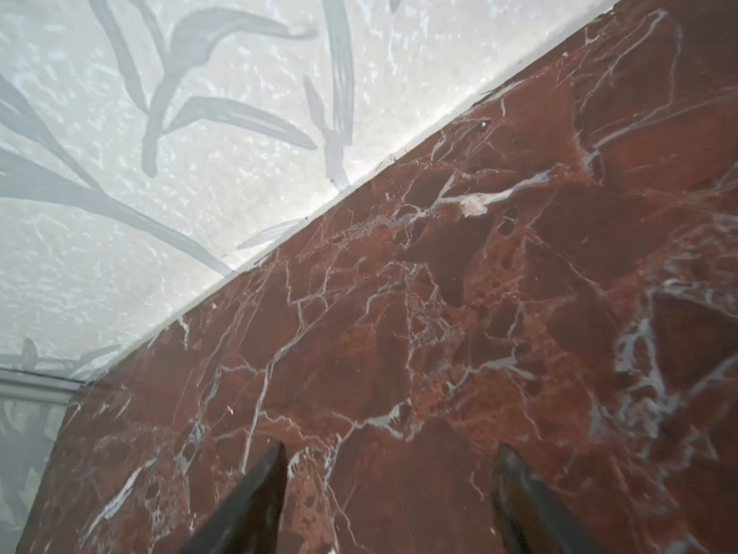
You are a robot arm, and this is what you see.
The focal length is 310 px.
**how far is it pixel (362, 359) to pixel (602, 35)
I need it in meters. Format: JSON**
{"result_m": 0.308}

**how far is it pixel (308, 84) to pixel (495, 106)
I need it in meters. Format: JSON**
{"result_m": 0.172}

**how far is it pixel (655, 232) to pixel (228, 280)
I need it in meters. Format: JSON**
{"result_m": 0.423}

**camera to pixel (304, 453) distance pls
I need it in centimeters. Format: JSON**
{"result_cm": 23.5}

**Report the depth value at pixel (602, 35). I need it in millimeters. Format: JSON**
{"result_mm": 241}

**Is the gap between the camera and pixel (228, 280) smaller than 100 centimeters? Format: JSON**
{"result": true}

